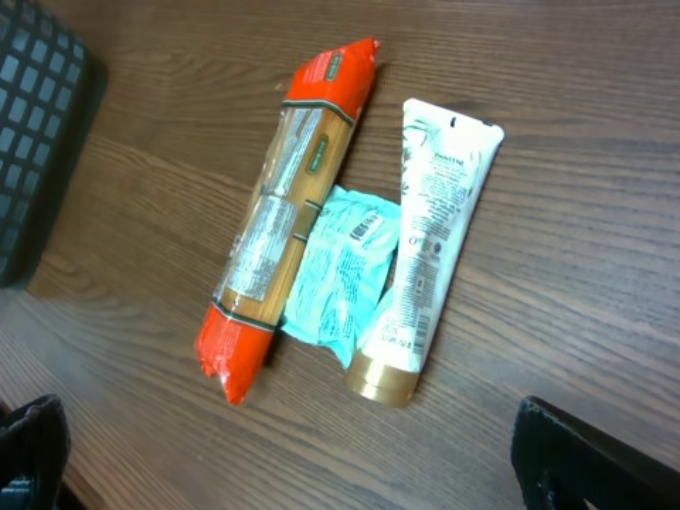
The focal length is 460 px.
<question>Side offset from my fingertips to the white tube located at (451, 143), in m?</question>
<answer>Just about 0.110 m right.</answer>
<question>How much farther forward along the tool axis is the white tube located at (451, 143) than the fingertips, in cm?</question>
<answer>Roughly 24.6 cm.</answer>
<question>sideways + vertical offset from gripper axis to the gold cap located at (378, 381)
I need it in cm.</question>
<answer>It's 5.9 cm right and 13.1 cm down.</answer>
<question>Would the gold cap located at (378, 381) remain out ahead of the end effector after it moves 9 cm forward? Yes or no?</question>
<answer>yes</answer>
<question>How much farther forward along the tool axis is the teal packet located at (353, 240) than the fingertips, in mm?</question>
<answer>About 249 mm, forward only.</answer>
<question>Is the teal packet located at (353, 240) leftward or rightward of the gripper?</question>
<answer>That's right.</answer>
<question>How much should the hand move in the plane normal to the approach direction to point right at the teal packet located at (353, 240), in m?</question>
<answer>It's 0.048 m right and 0.064 m down.</answer>
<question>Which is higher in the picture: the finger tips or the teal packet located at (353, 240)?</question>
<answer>In the picture, the teal packet located at (353, 240) appears higher than the finger tips.</answer>
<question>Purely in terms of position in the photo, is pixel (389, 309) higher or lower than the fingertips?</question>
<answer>Pixel (389, 309) is higher in the photo.</answer>
